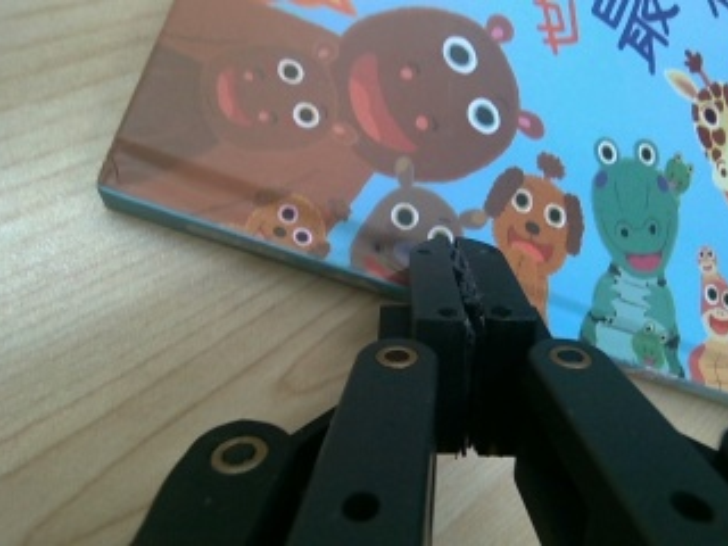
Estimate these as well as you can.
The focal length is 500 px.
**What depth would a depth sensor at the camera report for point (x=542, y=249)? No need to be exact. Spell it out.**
Eleven centimetres.

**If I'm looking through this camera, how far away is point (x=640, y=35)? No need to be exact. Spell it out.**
Fourteen centimetres.

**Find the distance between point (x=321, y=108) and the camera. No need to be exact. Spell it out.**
Ten centimetres.

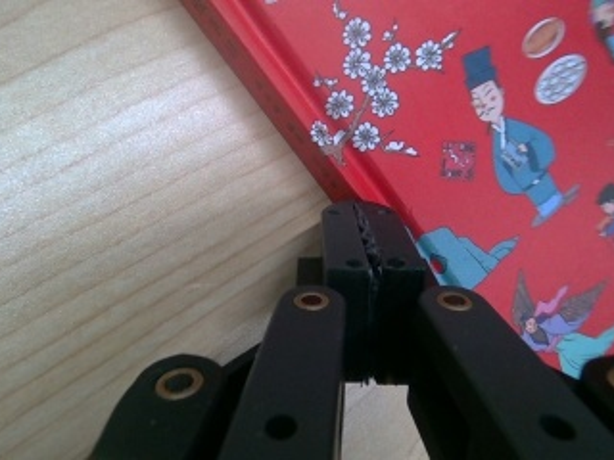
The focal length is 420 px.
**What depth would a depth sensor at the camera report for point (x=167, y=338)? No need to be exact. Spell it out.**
Nine centimetres.

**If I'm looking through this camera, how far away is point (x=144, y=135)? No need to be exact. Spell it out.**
Nine centimetres.

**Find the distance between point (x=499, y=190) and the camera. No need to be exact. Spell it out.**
Ten centimetres.

